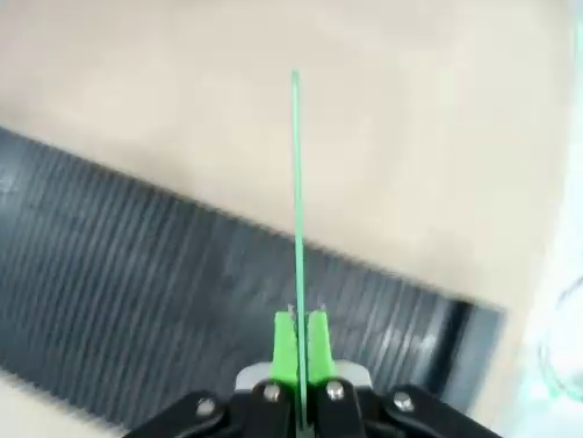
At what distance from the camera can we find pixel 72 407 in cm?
25.7

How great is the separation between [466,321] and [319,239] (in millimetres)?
125

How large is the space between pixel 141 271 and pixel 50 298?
75 millimetres

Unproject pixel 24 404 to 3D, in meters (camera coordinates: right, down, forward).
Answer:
(-0.206, 0.141, 0.255)

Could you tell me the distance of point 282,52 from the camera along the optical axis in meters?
0.328

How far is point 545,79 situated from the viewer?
35.8 centimetres

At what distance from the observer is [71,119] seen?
30.4 centimetres

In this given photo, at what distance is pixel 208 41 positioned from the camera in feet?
1.058

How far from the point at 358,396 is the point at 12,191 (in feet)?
0.952

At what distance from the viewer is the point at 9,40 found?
0.304 metres

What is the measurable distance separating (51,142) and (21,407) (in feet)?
0.692

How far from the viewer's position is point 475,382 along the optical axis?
273 millimetres

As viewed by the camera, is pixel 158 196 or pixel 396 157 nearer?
pixel 158 196

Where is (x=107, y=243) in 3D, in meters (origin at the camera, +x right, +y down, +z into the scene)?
(-0.129, 0.017, 0.276)

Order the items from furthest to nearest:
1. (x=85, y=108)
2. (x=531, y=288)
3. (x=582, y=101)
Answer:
(x=582, y=101), (x=531, y=288), (x=85, y=108)

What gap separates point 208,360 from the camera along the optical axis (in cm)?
27.4

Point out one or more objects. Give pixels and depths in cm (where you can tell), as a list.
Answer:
- rack (144,277): 27.7 cm
- PCB (296,193)

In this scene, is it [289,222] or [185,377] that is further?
[289,222]
